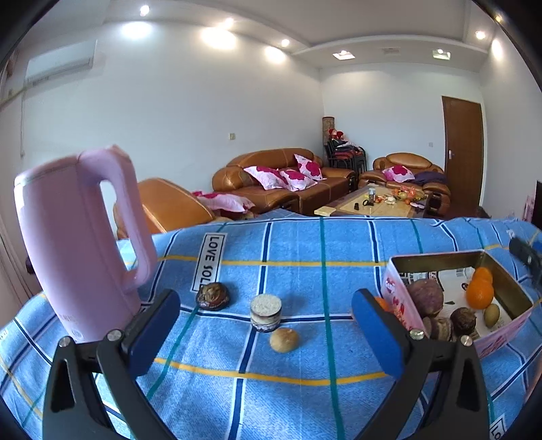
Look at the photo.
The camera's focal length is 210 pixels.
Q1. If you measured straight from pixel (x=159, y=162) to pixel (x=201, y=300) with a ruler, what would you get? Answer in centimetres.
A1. 209.4 cm

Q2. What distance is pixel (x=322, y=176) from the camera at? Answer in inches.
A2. 119.8 in

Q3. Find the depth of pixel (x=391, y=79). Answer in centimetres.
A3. 266.4 cm

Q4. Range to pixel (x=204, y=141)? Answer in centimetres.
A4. 219.1 cm

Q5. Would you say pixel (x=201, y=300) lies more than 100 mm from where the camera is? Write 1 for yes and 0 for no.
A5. 1

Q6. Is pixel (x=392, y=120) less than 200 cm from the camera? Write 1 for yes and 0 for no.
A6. 0

